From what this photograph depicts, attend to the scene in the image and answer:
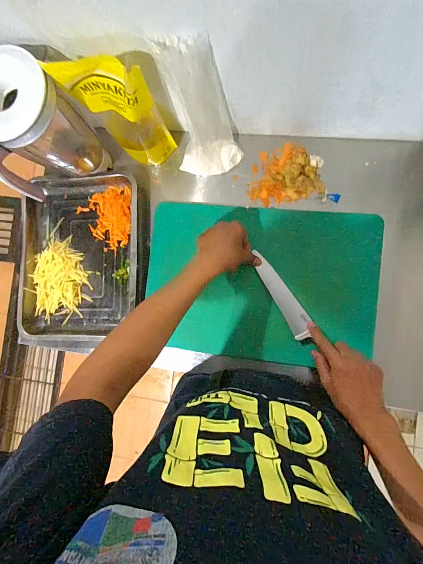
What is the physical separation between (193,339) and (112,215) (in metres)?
0.309

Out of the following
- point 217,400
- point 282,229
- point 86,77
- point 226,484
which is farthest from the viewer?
point 282,229

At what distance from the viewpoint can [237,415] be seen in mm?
347

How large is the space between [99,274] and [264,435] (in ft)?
1.563

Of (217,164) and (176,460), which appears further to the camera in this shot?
(217,164)

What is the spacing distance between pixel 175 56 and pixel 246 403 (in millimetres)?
468

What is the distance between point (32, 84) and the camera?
1.354ft

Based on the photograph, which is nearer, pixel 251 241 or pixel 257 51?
pixel 257 51

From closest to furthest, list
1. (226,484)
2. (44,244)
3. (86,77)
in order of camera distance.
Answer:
(226,484), (86,77), (44,244)

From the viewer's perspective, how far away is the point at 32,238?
642 mm

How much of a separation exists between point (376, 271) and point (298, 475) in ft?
1.309

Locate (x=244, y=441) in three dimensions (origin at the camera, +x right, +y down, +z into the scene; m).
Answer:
(0.034, 0.164, 0.303)

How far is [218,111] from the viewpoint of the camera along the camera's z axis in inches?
20.28

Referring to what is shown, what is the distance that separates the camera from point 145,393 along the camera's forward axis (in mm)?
1378

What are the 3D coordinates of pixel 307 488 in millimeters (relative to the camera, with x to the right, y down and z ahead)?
(82, 178, 254)

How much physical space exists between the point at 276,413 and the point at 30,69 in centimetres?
56.5

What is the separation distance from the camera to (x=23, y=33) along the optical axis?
41.6 centimetres

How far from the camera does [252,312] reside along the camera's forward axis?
0.580m

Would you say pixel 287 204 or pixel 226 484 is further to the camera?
pixel 287 204

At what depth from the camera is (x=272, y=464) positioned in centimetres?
27.5

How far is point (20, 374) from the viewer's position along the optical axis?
1455mm

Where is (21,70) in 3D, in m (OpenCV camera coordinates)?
(-0.264, -0.293, 0.410)

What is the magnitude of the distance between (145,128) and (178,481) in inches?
21.21
